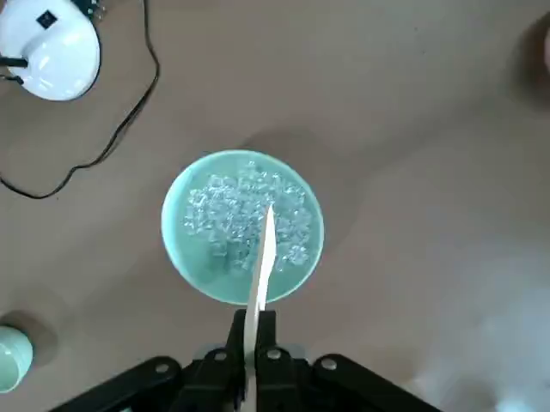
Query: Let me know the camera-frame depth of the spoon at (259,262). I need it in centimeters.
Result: 18.1
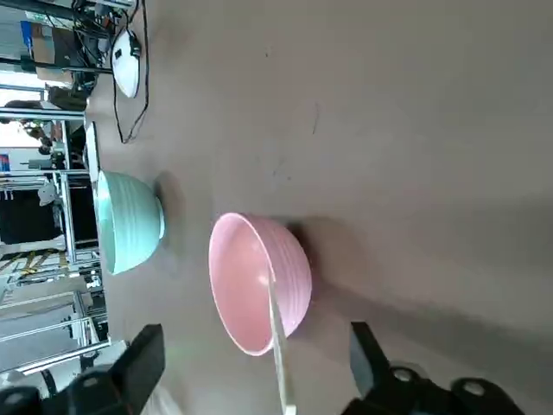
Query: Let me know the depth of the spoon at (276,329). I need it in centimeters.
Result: 19.0
